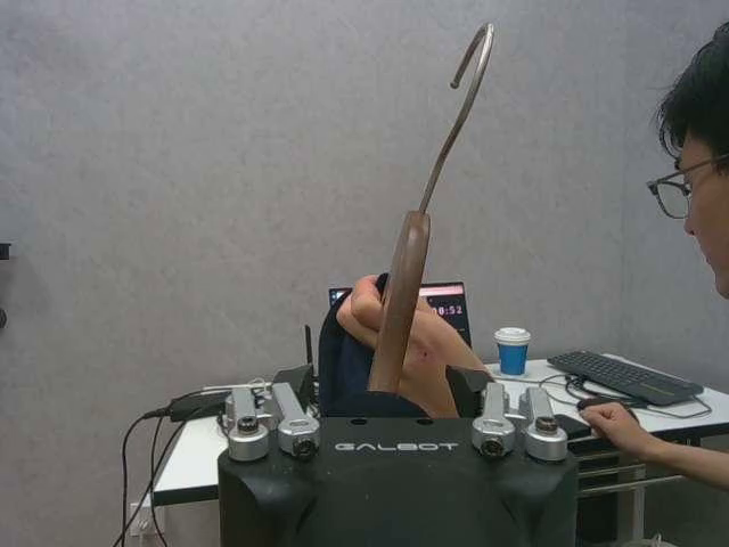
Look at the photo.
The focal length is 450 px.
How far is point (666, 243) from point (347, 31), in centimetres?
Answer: Roughly 103.3 cm.
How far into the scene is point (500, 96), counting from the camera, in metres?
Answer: Roughly 1.242 m.
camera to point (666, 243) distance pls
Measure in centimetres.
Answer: Roughly 120.9 cm.
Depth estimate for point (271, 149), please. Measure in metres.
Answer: Roughly 1.145 m.
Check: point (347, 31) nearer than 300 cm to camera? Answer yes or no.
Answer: Yes.
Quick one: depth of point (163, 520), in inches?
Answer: Roughly 45.0 in.
